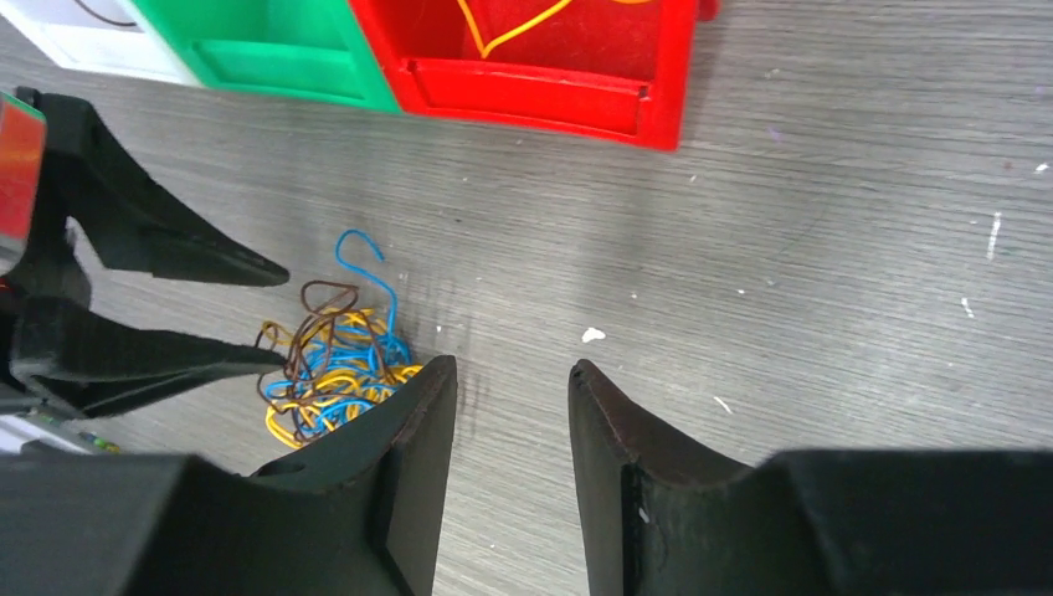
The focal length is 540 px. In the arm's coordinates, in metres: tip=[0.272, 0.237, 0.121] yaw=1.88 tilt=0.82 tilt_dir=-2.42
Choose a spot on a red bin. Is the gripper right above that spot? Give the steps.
Red bin: at (586, 75)
Going straight down, the gripper lands at: (606, 312)
Error right in the image ≈ 0.004 m
Error up in the image ≈ 0.092 m
Image right, in the arm's axes = (cos(yaw), sin(yaw)) = (cos(1.88), sin(1.88)) = (-0.304, 0.953)
Image up, in the arm's axes = (-sin(yaw), cos(yaw)) = (-0.953, -0.304)
Move = error right · image right + error up · image up = 0.004 · (-0.304, 0.953) + 0.092 · (-0.953, -0.304) = (-0.089, -0.024) m
Goal = tip + move = (0.272, 0.237) + (-0.089, -0.024) = (0.183, 0.213) m
Distance to move = √((-0.089)² + (-0.024)²) = 0.092 m
Lined up (within 0.02 m)? 0.092 ≥ 0.02, so no
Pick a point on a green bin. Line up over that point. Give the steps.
Green bin: at (265, 46)
Going straight down, the gripper lands at: (606, 312)
Error right in the image ≈ -0.144 m
Error up in the image ≈ 0.121 m
Image right, in the arm's axes = (cos(yaw), sin(yaw)) = (cos(1.88), sin(1.88)) = (-0.304, 0.953)
Image up, in the arm's axes = (-sin(yaw), cos(yaw)) = (-0.953, -0.304)
Move = error right · image right + error up · image up = -0.144 · (-0.304, 0.953) + 0.121 · (-0.953, -0.304) = (-0.072, -0.174) m
Goal = tip + move = (0.272, 0.237) + (-0.072, -0.174) = (0.200, 0.063) m
Distance to move = √((-0.072)² + (-0.174)²) = 0.188 m
Lined up to begin with (within 0.02 m)? 0.188 ≥ 0.02, so no
